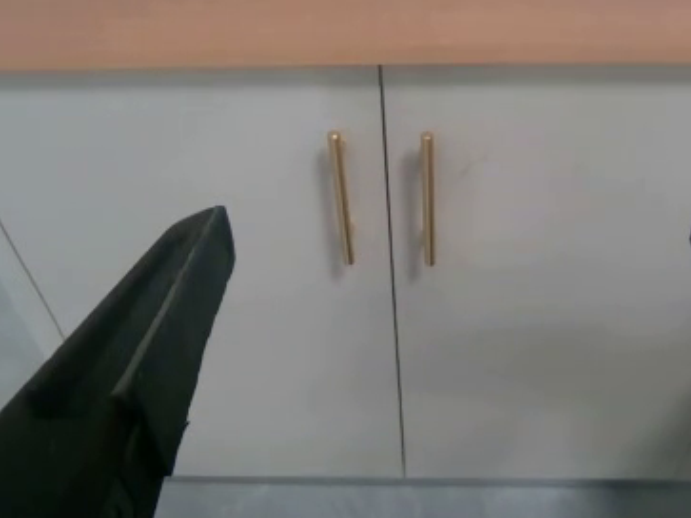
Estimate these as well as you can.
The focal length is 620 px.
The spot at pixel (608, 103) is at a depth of 51.5 cm.
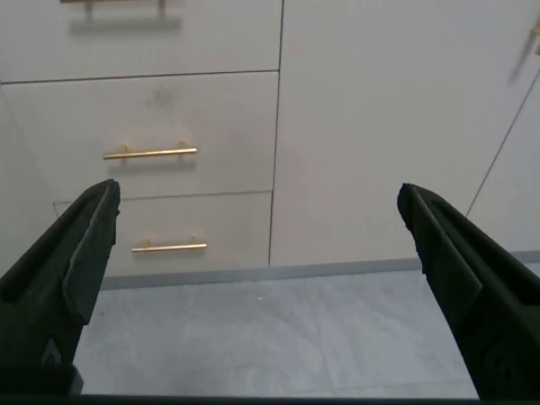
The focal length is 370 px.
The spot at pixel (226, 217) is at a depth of 78.1 cm.
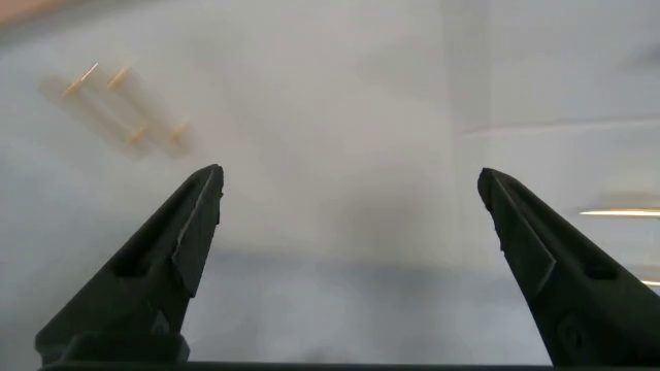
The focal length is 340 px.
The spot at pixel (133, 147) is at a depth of 55.0 cm.
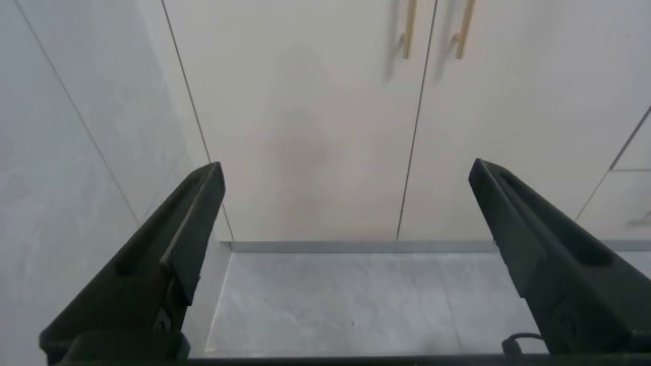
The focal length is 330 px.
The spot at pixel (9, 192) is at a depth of 29.4 cm.
